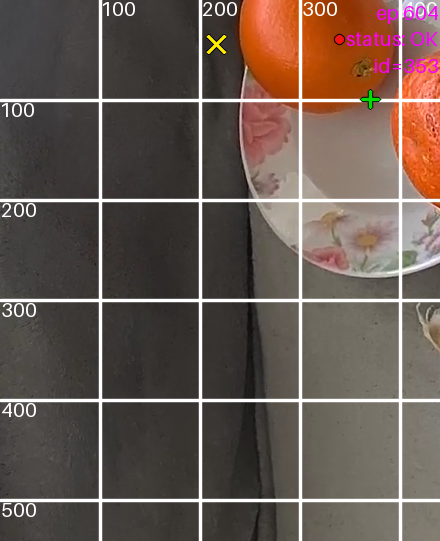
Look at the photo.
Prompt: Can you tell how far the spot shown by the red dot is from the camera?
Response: About 0.171 m.

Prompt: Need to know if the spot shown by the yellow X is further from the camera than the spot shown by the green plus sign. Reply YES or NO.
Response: YES

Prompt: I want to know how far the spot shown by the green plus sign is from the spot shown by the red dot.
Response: 0.045 m or so.

